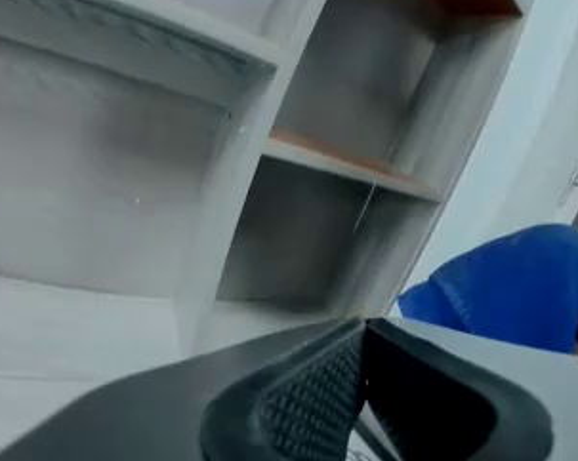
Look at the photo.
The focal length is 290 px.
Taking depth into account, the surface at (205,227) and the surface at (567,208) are 1.73 m apart.
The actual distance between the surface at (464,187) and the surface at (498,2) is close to 0.42 m.
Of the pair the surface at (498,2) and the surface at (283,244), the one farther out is the surface at (283,244).
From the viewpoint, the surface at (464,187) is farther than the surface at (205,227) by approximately 0.28 m.
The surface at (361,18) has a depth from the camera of 0.29 m.
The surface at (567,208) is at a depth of 1.07 m.
